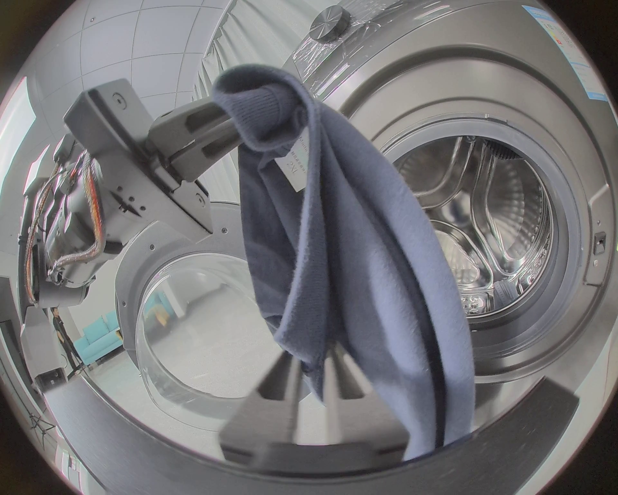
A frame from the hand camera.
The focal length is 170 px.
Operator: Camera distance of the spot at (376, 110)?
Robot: Approximately 0.149 m.
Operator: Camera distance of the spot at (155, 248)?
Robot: Approximately 0.211 m.
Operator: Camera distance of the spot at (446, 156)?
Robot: Approximately 0.290 m.
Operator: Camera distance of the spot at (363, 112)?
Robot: Approximately 0.160 m.
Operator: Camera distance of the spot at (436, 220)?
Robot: Approximately 0.376 m.
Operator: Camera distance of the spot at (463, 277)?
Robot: Approximately 0.353 m.
